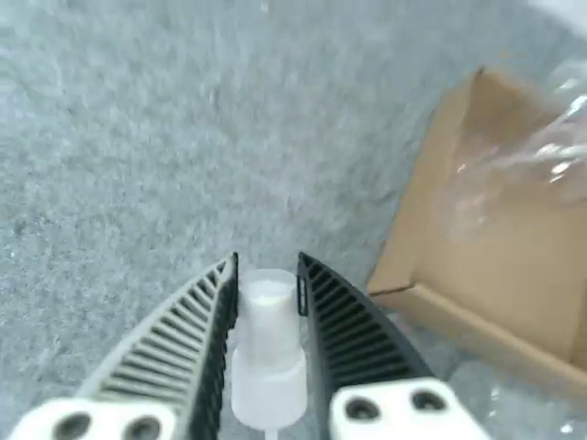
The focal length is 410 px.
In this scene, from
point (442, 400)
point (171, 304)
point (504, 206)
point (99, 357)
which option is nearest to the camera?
point (442, 400)

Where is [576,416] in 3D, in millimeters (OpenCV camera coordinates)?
(182, 125, 263)

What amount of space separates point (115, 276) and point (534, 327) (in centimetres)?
26.8

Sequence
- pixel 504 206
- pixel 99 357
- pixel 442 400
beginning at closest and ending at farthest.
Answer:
1. pixel 442 400
2. pixel 99 357
3. pixel 504 206

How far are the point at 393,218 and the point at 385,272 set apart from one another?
0.159 ft

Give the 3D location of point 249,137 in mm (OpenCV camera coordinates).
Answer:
(-29, -57, 279)

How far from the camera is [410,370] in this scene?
0.283ft

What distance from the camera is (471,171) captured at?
0.305m

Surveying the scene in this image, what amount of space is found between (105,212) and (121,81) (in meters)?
0.092

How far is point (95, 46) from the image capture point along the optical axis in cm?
27.5

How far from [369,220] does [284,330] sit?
0.168m

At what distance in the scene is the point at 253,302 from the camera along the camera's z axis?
120 mm

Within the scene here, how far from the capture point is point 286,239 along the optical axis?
0.853ft

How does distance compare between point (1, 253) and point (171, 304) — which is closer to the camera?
point (171, 304)

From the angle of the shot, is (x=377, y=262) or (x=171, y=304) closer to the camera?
(x=171, y=304)

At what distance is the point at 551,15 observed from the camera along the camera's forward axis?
0.366 m

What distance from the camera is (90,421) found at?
0.230 feet

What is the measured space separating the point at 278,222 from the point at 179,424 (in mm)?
195

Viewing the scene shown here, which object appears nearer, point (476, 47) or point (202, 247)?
point (202, 247)

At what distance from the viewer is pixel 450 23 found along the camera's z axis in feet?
1.199

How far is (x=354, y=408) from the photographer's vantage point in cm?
7.6

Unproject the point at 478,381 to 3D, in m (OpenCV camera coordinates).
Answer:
(0.114, 0.098, 0.255)

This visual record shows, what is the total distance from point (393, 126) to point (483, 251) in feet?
0.365
